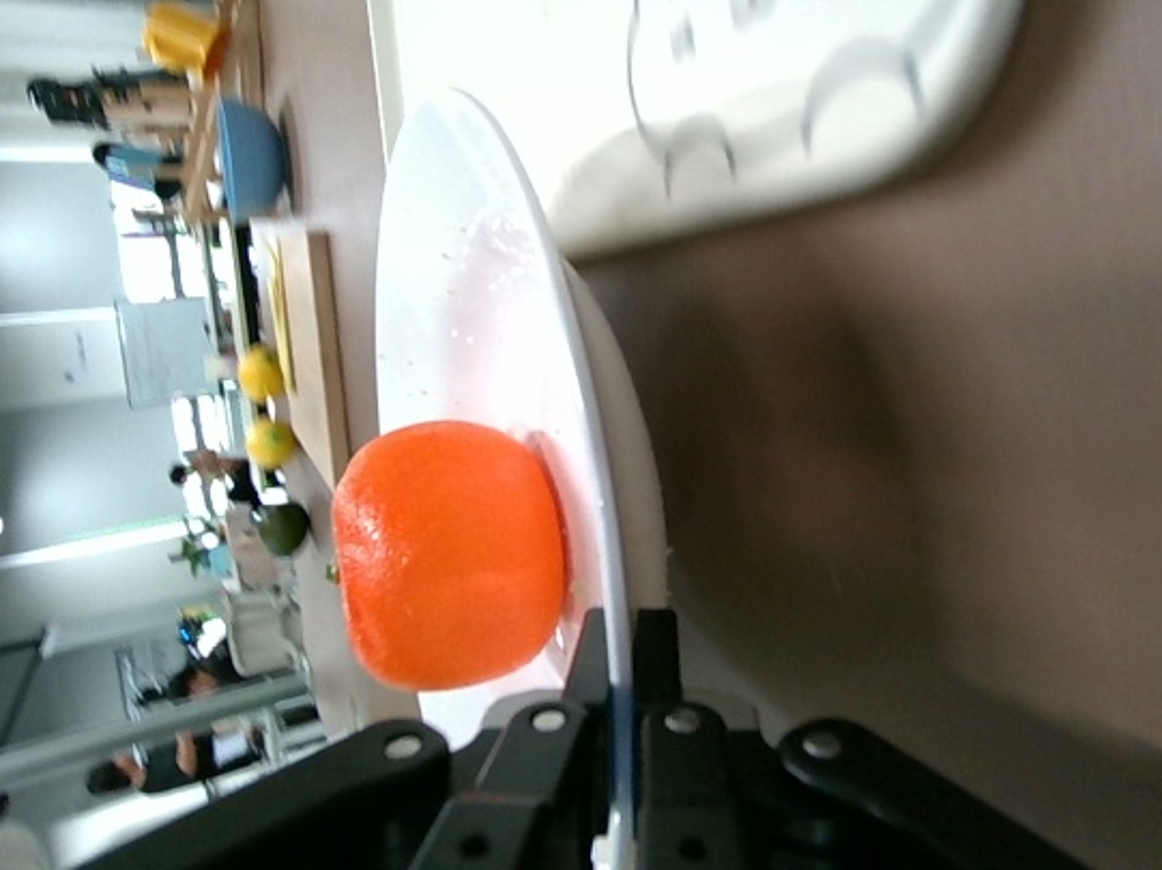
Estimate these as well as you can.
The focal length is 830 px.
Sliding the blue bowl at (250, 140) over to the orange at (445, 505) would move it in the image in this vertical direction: down.
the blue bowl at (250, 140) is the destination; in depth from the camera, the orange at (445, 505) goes farther
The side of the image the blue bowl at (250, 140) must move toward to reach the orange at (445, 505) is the right.
